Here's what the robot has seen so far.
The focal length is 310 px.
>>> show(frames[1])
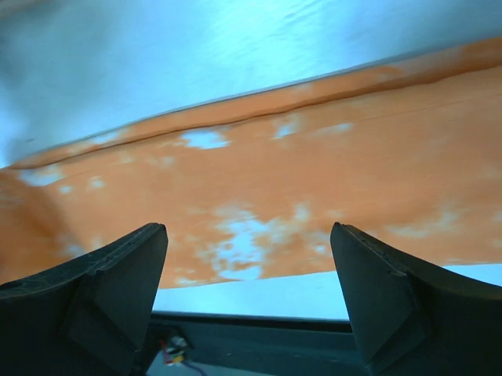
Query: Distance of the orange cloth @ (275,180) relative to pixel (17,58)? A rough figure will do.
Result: Taking depth into account, pixel (17,58) and the orange cloth @ (275,180) are 31 cm apart.
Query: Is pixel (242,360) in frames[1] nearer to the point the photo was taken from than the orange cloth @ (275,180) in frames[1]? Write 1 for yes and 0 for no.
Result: 0
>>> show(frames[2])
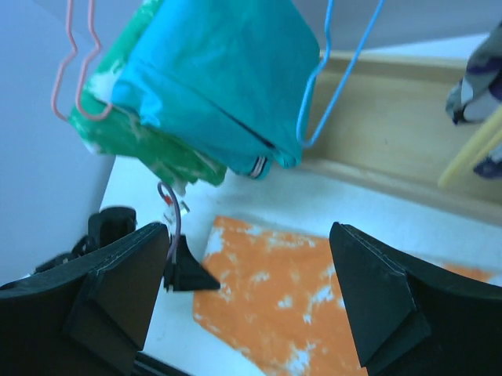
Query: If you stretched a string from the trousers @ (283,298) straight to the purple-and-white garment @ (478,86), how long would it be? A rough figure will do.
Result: As the crow flies, the trousers @ (283,298) to the purple-and-white garment @ (478,86) is 43 cm.
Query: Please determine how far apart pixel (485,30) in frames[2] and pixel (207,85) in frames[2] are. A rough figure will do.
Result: The Euclidean distance from pixel (485,30) in frames[2] to pixel (207,85) in frames[2] measures 52 cm.
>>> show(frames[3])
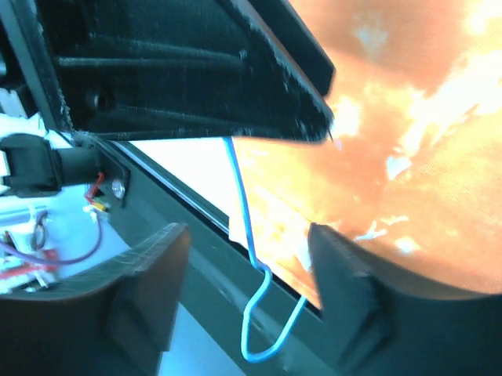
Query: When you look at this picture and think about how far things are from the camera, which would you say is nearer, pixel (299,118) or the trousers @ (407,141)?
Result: Of pixel (299,118) and the trousers @ (407,141), nearest the camera position is pixel (299,118).
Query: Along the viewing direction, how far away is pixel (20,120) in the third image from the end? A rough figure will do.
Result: Pixel (20,120) in the third image from the end is at a depth of 39 cm.
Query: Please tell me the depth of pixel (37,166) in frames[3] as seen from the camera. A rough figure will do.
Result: Looking through the camera, pixel (37,166) in frames[3] is about 42 cm away.
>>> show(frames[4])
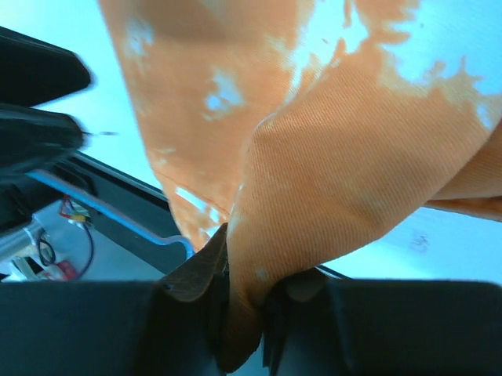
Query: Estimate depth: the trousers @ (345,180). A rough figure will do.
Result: The estimated depth of the trousers @ (345,180) from the camera is 8 cm.
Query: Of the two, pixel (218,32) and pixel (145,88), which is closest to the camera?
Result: Comparing pixel (218,32) and pixel (145,88), the smaller distance from the camera belongs to pixel (218,32).
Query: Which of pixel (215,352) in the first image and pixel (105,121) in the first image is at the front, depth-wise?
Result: Depth-wise, of pixel (215,352) in the first image and pixel (105,121) in the first image, the nearer is pixel (105,121) in the first image.
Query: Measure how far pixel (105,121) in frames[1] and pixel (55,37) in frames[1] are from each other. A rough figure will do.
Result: The 3D distance between pixel (105,121) in frames[1] and pixel (55,37) in frames[1] comes to 9 cm.
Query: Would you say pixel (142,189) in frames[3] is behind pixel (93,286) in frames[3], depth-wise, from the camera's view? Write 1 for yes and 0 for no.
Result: 1
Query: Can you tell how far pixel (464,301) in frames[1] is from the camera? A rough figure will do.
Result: As far as I can tell, pixel (464,301) in frames[1] is 6 cm from the camera.
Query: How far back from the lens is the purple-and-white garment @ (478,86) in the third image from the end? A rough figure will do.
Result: Along the camera's viewing axis, the purple-and-white garment @ (478,86) in the third image from the end is 22 cm out.
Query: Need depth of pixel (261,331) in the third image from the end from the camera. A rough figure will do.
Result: The depth of pixel (261,331) in the third image from the end is 53 cm.
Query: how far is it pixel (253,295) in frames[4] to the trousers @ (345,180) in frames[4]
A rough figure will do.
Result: As the crow flies, pixel (253,295) in frames[4] to the trousers @ (345,180) in frames[4] is 4 cm.
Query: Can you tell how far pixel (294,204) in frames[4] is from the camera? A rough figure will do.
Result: Seen from the camera, pixel (294,204) in frames[4] lies at a depth of 8 cm.
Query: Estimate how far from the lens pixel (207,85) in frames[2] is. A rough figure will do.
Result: The z-distance from the camera to pixel (207,85) in frames[2] is 36 cm.
